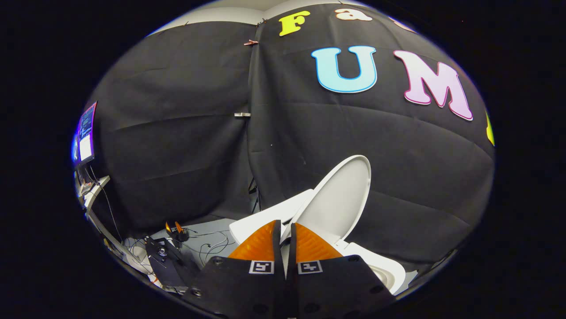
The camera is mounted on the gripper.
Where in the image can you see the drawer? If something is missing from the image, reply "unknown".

unknown

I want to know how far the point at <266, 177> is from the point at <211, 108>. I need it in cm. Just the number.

73.1

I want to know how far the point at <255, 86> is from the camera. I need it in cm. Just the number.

88.1

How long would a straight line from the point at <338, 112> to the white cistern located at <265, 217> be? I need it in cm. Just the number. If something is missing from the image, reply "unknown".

58.6

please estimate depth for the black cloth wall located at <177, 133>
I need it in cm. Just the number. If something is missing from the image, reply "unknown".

67.9

